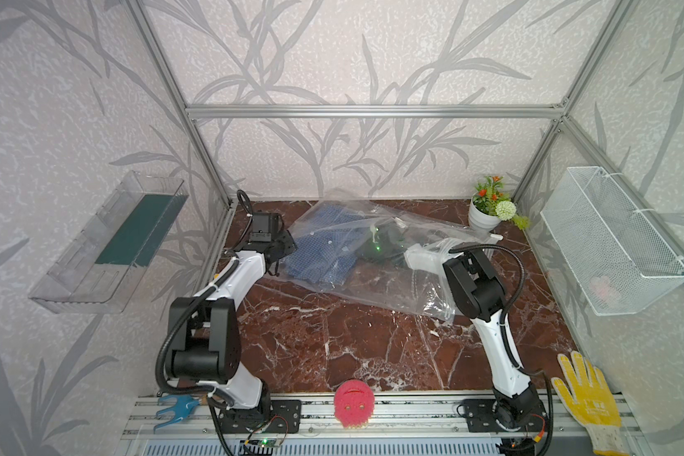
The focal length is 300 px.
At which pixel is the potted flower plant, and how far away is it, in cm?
(489, 206), 103.1 cm
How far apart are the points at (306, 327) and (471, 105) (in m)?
0.859
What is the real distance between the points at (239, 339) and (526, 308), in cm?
84.2
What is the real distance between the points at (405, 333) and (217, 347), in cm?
56.8
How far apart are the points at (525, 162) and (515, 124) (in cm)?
18.6
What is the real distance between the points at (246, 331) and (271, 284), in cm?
16.1
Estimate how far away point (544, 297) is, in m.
0.963
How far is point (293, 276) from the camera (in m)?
0.985
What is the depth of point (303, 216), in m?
1.131
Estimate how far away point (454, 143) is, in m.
1.079
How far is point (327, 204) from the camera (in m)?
1.194
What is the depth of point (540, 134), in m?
1.046
